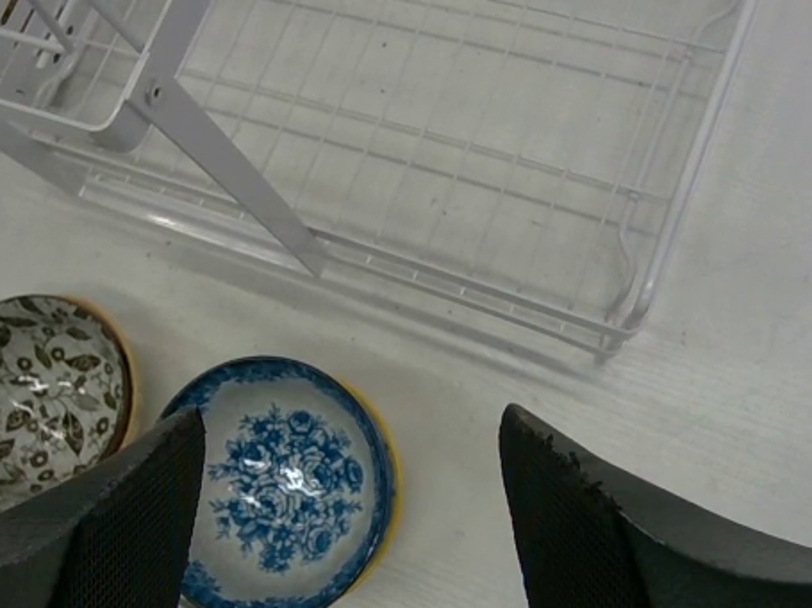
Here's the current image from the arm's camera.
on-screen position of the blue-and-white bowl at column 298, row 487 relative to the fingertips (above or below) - below
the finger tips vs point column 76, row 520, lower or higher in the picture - higher
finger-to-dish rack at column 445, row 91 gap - 0.327 m
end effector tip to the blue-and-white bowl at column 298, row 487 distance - 0.223 m
